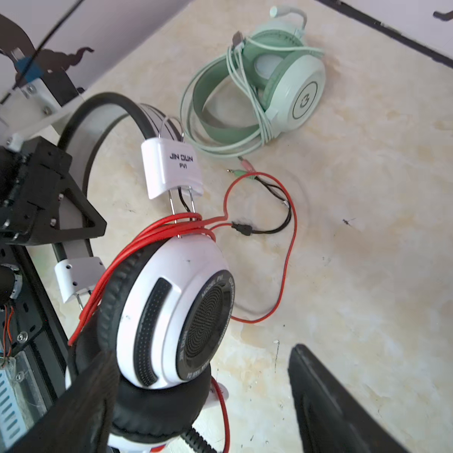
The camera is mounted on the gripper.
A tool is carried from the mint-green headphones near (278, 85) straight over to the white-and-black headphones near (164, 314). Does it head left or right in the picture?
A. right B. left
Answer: B.
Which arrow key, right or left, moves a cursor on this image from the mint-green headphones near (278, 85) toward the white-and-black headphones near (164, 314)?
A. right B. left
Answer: B.
